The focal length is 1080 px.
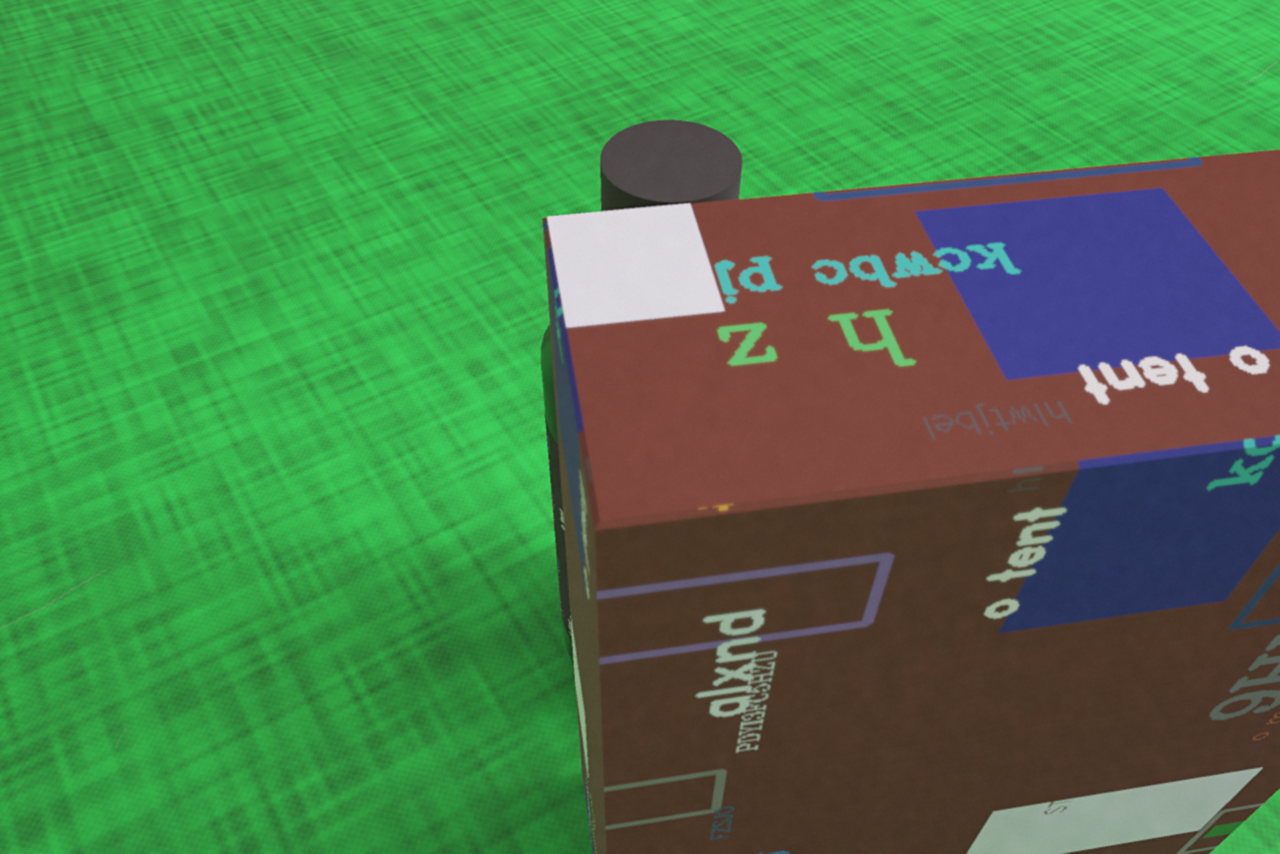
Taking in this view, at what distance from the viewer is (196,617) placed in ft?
1.191

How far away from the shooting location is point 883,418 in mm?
144

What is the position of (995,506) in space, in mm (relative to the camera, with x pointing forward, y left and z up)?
(142, -47, -11)

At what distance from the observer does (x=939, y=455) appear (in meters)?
0.140

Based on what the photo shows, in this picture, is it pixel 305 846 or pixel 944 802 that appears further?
pixel 305 846

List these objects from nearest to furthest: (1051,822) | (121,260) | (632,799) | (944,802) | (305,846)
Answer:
(632,799), (944,802), (1051,822), (305,846), (121,260)

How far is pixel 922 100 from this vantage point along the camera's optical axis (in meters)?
0.582

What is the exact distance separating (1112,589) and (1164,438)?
1.29 inches

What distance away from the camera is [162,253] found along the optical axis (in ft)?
1.609

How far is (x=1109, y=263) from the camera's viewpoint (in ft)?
0.544

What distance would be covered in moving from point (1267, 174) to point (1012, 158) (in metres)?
0.386

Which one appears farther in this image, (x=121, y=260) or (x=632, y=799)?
(x=121, y=260)

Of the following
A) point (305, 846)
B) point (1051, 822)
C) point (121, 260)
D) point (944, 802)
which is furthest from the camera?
point (121, 260)

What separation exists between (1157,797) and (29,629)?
34.1cm

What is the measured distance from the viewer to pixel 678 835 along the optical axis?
21.0cm

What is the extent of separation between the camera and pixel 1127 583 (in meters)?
0.164

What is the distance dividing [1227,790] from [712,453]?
18.0cm

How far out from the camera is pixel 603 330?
155 millimetres

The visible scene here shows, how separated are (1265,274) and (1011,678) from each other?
0.076m

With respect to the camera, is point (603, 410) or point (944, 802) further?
point (944, 802)

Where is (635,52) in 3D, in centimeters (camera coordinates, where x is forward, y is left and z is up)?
(61.3, 0.3, 21.3)

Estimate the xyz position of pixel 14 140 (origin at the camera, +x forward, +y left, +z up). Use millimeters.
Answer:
(549, 319, 146)

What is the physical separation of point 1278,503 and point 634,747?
10.4 centimetres
